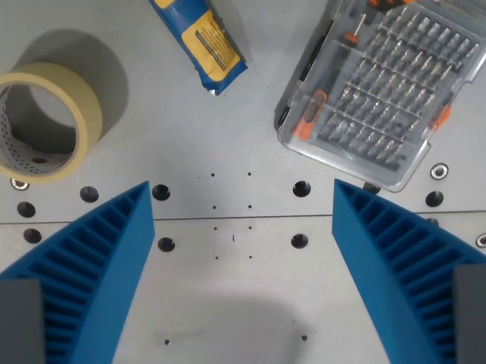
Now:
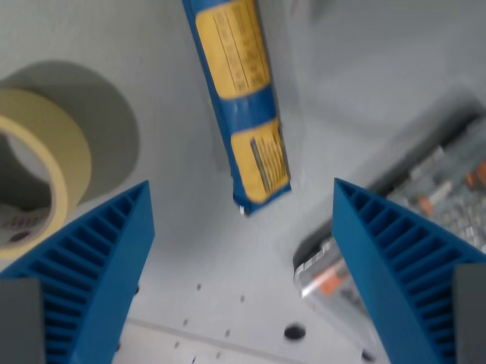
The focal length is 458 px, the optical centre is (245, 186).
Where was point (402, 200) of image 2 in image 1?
[331, 42]
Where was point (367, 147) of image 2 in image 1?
[292, 11]
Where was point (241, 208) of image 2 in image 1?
[212, 91]
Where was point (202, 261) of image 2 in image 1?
[207, 152]
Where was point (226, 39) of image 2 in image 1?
out of view
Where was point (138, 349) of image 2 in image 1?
[188, 241]
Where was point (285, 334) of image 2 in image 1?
[295, 195]
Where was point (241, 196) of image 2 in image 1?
[207, 81]
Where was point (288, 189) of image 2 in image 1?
[246, 68]
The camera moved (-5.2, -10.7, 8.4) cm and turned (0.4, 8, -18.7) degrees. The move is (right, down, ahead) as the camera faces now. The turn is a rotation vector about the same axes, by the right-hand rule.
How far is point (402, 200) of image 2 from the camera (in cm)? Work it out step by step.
In image 1: (331, 42)
Lens distortion: small
With the camera's turn undone = (331, 42) rotated by (-0.4, -8, 18.7) degrees = (307, 73)
Disparity in y = 73 - 200 = -127 px
Pixels from centre = 73 - 186 = -113 px
Depth = (focal length · move down - pixels from centre · move ahead) / disparity = (458 · (-10.7) - (-113) · 8.4) / (-127) = (-4900.6 - (-949.2)) / (-127) = -3951.4 / (-127) = 31.1 cm
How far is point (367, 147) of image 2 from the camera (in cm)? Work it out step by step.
In image 1: (292, 11)
Lens distortion: small
With the camera's turn undone = (292, 11) rotated by (-0.4, -8, 18.7) degrees = (281, 30)
Disparity in y = 30 - 147 = -117 px
Pixels from centre = 30 - 186 = -156 px
Depth = (focal length · move down - pixels from centre · move ahead) / disparity = (458 · (-10.7) - (-156) · 8.4) / (-117) = (-4900.6 - (-1310.4)) / (-117) = -3590.2 / (-117) = 30.7 cm
